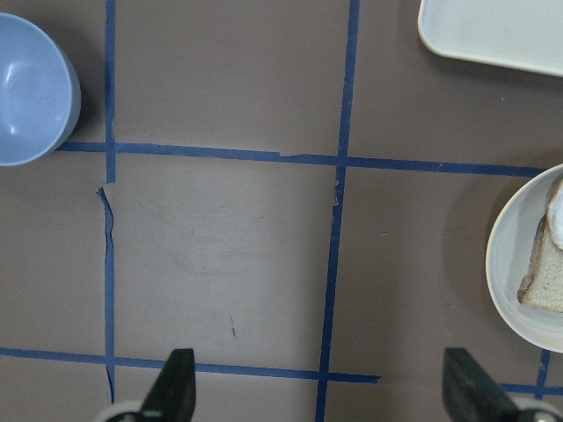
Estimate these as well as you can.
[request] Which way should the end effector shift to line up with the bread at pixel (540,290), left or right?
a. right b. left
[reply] a.
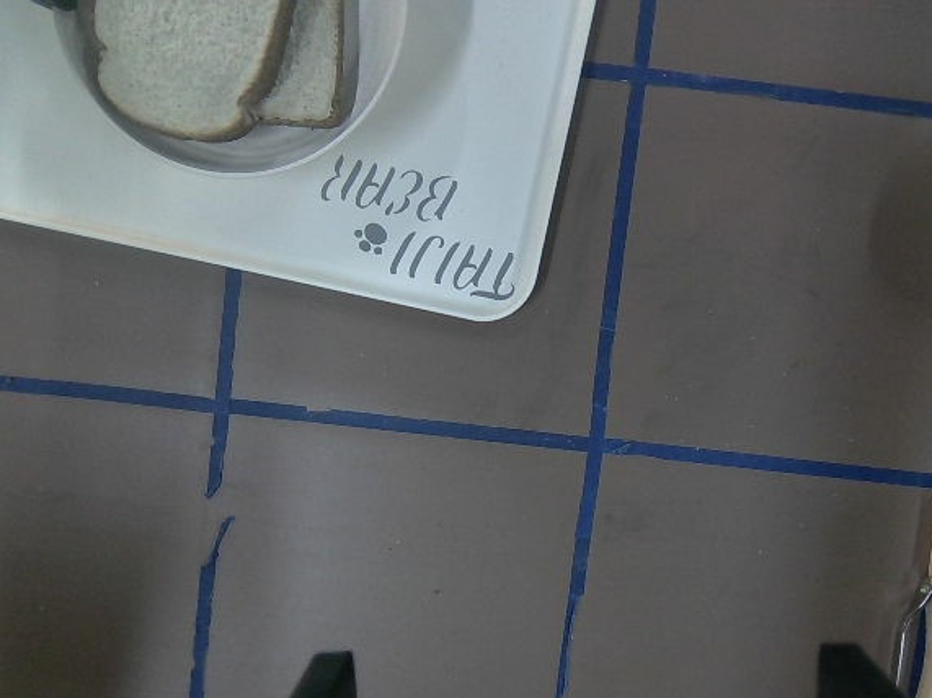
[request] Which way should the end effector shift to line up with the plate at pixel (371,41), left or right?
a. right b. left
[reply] b.
